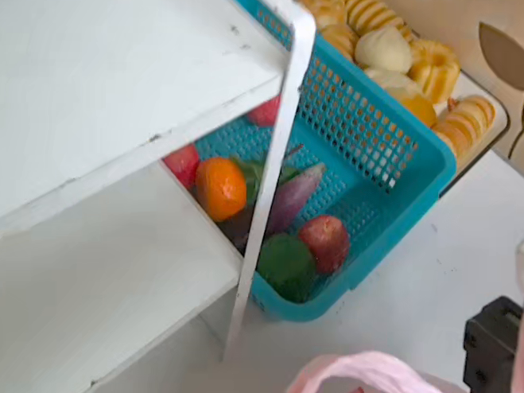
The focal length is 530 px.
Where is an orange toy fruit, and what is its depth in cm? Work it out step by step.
Position in the image: (222, 184)
Opposite edges: (216, 157), (226, 218)
Apparent size = √((226 − 216)² + (218 − 157)²) = 62 px
Physical size ≈ 5.8 cm
Distance = focal length × physical size / apparent size = 530 × 5.8 / 62 = 49.6 cm
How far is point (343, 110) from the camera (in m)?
0.62
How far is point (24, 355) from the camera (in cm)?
29.7
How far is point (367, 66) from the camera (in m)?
0.70
